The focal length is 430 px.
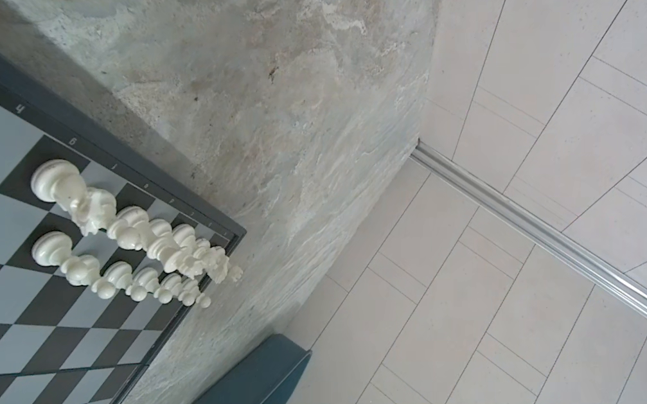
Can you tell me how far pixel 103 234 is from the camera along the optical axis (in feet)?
0.812

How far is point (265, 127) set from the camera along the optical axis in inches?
14.31

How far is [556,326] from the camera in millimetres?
780

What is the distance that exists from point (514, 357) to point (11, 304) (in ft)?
2.565

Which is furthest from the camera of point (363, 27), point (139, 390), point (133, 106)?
point (139, 390)

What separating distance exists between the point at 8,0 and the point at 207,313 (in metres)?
0.344

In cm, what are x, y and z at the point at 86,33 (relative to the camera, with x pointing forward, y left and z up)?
(20.3, 10.3, 7.0)

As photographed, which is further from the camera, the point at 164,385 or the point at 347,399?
the point at 347,399

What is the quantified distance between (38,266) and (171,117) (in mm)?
101

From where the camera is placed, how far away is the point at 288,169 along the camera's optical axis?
0.440 meters

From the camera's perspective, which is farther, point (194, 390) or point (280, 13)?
point (194, 390)

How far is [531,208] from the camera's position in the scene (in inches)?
32.36

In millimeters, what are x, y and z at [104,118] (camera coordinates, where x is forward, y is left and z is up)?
(234, 110, 40)

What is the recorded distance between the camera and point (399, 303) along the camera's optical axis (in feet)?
2.739

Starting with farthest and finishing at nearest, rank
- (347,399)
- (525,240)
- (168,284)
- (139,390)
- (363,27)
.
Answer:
1. (525,240)
2. (347,399)
3. (139,390)
4. (363,27)
5. (168,284)

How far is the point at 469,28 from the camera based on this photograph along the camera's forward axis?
0.587 m

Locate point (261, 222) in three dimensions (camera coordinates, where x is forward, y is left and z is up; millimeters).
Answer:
(455, 61, -20)

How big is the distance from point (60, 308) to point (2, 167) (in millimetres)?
97

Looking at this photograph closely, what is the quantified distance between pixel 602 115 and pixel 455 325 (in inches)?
17.46

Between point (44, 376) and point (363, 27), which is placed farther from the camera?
point (363, 27)

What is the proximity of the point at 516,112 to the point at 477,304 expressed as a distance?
36.0 cm

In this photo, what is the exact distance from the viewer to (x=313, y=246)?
25.53 inches

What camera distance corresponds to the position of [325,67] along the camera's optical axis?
390 mm
